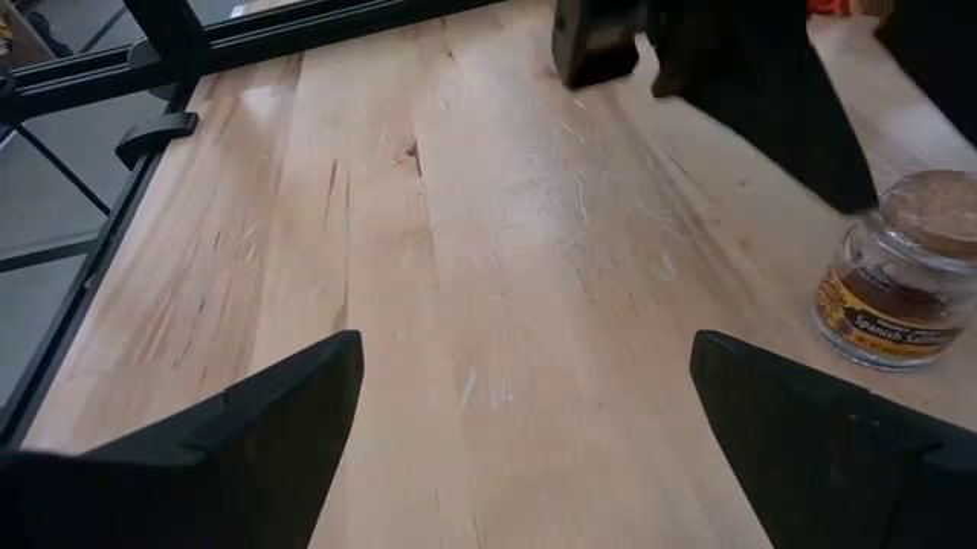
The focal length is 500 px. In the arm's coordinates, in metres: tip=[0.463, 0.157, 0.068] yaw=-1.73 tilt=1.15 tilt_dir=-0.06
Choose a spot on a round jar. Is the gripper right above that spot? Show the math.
Round jar: at (896, 290)
Going straight down, the gripper lands at: (563, 486)
Offset right in the picture ≈ 0.107 m
Offset up in the picture ≈ 0.036 m
Picture right, in the arm's axes = (cos(yaw), sin(yaw)) = (cos(-1.73), sin(-1.73)) = (-0.159, -0.987)
Picture up, in the arm's axes = (-sin(yaw), cos(yaw)) = (0.987, -0.159)
Move = offset right * picture right + offset up * picture up = 0.107 * (-0.159, -0.987) + 0.036 * (0.987, -0.159) = (0.019, -0.111) m
Goal = tip + move = (0.463, 0.157) + (0.019, -0.111) = (0.482, 0.046) m
Length of the move = sqrt(0.019^2 + (-0.111)^2) = 0.113 m
Lined up (within 0.02 m)? 0.113 >= 0.02, so no
